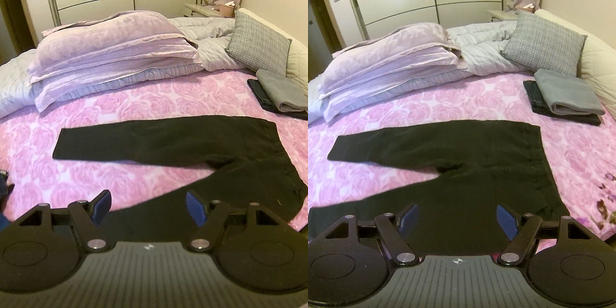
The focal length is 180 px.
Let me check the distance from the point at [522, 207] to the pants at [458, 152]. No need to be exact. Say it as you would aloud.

twenty-six centimetres

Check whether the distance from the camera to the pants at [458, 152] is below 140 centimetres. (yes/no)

yes

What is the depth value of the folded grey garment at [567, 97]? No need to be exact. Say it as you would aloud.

sixty centimetres

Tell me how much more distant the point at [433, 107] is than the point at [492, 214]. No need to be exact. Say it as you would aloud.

thirty-two centimetres

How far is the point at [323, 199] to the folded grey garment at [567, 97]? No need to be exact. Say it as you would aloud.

one hundred five centimetres

